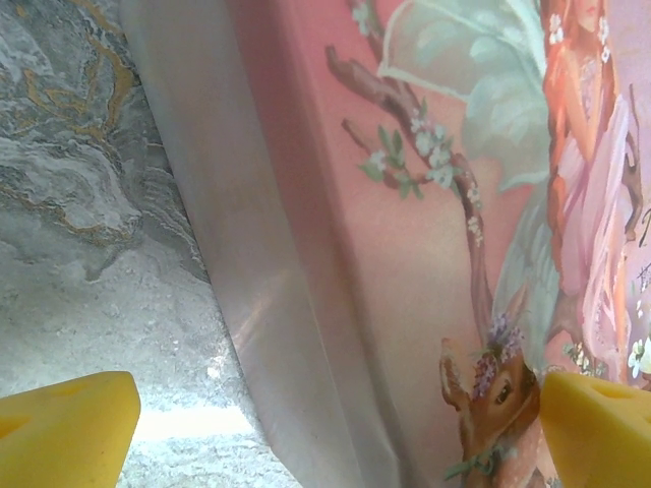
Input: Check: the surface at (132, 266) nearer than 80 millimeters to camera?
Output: no
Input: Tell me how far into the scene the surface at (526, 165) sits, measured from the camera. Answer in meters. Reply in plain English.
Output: The estimated depth of the surface at (526, 165) from the camera is 0.081 meters.
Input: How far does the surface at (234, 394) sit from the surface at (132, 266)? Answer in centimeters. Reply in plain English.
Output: The real-world distance between the surface at (132, 266) and the surface at (234, 394) is approximately 6.0 centimeters.
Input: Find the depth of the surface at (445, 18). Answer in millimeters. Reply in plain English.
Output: From where the picture was taken, the surface at (445, 18) is about 67 millimeters away.
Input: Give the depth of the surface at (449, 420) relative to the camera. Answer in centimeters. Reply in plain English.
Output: Looking through the camera, the surface at (449, 420) is about 7.3 centimeters away.
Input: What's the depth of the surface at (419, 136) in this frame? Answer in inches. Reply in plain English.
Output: From the viewpoint of this photo, the surface at (419, 136) is 2.6 inches away.
